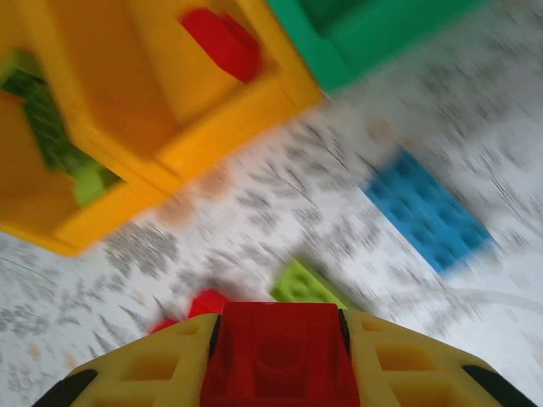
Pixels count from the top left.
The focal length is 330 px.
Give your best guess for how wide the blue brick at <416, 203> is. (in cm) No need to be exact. 3
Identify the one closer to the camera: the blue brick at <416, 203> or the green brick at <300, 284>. blue brick
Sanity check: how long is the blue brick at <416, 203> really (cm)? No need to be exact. 6
